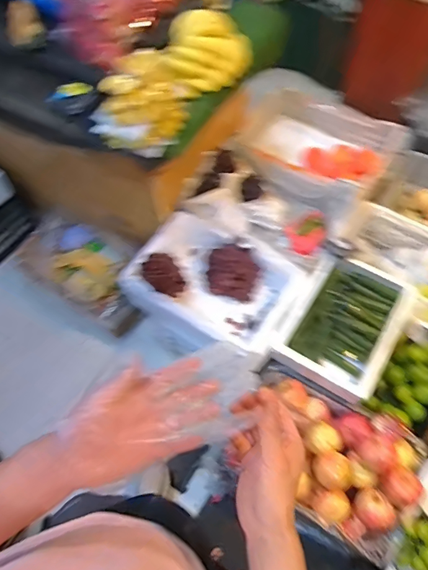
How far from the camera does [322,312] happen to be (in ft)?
4.508

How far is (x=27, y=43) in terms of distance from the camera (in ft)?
4.290

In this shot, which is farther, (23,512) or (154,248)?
(154,248)

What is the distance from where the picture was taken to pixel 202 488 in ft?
5.164

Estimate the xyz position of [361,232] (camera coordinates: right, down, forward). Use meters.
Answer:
(0.562, -0.200, 1.683)

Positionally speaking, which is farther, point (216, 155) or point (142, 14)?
point (216, 155)

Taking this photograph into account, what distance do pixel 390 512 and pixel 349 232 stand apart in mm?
955

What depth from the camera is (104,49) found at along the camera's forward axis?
125.9 cm

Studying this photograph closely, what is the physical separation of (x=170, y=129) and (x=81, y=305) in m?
0.859

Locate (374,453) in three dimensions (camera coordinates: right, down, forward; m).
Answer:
(0.420, 0.441, 1.155)

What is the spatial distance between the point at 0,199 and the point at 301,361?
1.521 m

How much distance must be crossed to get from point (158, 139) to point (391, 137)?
1.120 metres

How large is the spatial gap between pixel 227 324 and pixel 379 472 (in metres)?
0.618

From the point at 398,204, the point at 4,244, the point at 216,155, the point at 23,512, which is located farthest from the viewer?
the point at 4,244

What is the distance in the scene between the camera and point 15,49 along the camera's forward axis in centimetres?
132.2

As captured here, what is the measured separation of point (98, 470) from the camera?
438 millimetres

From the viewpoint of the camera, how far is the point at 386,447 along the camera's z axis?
1152 millimetres

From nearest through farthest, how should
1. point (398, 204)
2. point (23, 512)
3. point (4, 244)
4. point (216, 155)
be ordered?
1. point (23, 512)
2. point (216, 155)
3. point (398, 204)
4. point (4, 244)

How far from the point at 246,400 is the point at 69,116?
3.513 ft

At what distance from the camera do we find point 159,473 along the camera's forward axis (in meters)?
1.551

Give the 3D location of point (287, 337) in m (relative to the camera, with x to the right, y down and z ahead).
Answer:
(0.218, 0.156, 1.310)

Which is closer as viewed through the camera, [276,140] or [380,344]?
[380,344]

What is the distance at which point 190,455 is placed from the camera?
157.6 centimetres
